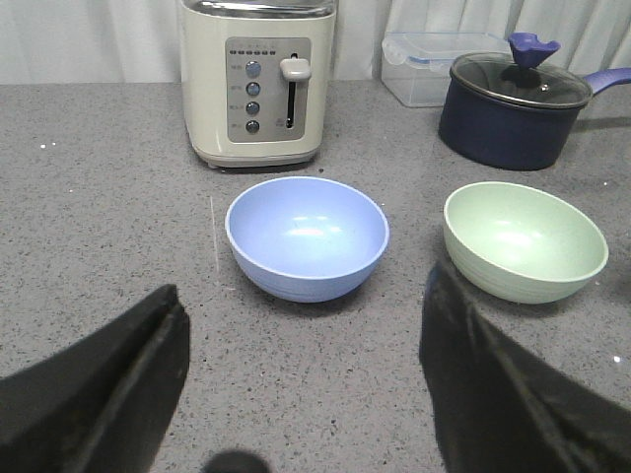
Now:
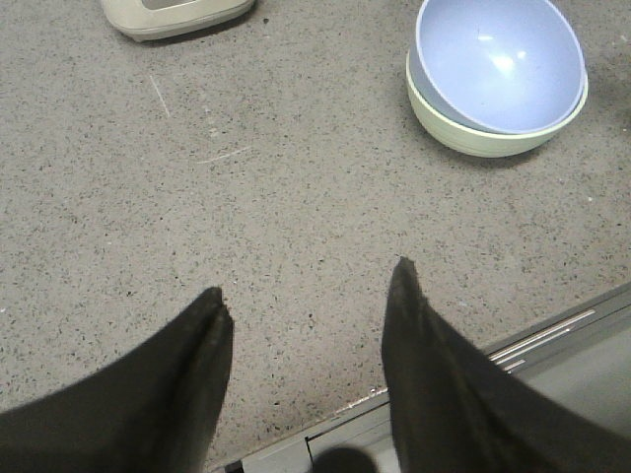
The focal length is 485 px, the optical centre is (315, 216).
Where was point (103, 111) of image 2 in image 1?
[169, 212]
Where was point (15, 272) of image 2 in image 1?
[52, 328]
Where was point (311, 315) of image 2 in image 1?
[334, 421]
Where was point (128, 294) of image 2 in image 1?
hidden
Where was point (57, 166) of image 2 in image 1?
[117, 247]
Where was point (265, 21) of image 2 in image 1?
[321, 170]
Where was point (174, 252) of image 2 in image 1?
[207, 337]
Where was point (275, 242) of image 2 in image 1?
[306, 345]
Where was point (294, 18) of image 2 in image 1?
[345, 172]
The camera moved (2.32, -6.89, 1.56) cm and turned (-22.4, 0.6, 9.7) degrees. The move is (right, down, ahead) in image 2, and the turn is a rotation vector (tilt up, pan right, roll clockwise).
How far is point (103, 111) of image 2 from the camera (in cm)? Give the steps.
In image 1: (169, 212)
Lens distortion: small
Without the rotation = (169, 212) rotated by (22.4, -0.6, -9.7) degrees = (137, 41)
Disparity in y = 41 - 111 = -70 px
Pixels from centre = 41 - 216 = -175 px
Depth = (focal length × move down - pixels from centre × move ahead) / disparity = (485 × (-6.89) - (-175) × 1.56) / (-70) = (-3341.65 - (-273)) / (-70) = -3068.65 / (-70) = 43.8 cm
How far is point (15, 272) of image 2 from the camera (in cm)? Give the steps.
In image 1: (52, 328)
Lens distortion: small
Without the rotation = (52, 328) rotated by (22.4, -0.6, -9.7) degrees = (59, 179)
Disparity in y = 179 - 272 = -93 px
Pixels from centre = 179 - 216 = -37 px
Depth = (focal length × move down - pixels from centre × move ahead) / disparity = (485 × (-6.89) - (-37) × 1.56) / (-93) = (-3341.65 - (-57.72)) / (-93) = -3283.93 / (-93) = 35.3 cm
